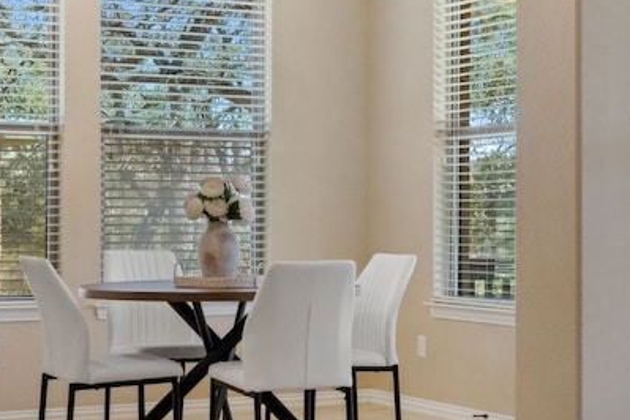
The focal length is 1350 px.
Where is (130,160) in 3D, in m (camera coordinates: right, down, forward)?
(-0.95, -0.26, 6.96)

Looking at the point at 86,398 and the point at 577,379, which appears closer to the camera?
the point at 577,379

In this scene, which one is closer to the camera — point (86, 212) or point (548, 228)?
point (548, 228)

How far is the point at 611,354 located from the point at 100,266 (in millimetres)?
3371

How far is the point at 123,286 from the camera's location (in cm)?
536

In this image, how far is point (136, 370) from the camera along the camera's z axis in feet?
16.7

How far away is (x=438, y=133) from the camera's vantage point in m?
7.08

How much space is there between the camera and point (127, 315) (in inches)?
237

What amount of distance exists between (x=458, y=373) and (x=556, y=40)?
10.0 feet

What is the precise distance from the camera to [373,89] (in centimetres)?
760

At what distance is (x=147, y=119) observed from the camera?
7.00m

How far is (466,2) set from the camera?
6.91m

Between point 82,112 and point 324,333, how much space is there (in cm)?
250

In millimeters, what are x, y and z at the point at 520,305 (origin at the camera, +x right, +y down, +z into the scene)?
(656, 305, 4290)

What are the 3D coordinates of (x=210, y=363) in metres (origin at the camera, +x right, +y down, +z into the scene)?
(-0.42, 0.62, 5.40)

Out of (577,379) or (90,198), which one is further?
(90,198)

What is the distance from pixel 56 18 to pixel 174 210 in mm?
1160

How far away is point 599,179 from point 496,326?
2599 millimetres

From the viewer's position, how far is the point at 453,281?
7051mm

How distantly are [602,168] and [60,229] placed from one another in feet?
11.2

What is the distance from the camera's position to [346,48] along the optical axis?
7558mm
